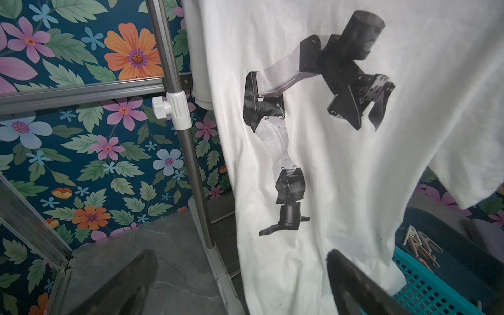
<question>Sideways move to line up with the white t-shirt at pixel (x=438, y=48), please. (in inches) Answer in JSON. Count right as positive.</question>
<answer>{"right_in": 8.8}</answer>
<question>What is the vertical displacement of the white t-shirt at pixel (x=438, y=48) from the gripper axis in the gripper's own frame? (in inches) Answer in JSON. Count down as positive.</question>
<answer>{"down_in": -4.0}</answer>
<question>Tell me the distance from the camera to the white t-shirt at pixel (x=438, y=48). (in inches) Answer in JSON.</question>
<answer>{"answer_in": 7.9}</answer>
